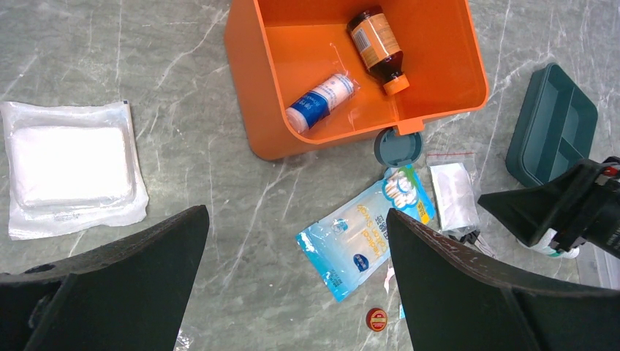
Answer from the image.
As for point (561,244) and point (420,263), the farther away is point (561,244).
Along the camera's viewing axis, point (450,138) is 17.7 inches out.
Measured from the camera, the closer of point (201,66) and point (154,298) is point (154,298).
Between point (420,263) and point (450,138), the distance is 15.5 inches.
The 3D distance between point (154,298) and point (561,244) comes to 14.7 inches.
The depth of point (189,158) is 12.1 inches.
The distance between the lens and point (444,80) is 13.2 inches.
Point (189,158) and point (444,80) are 10.8 inches apart.
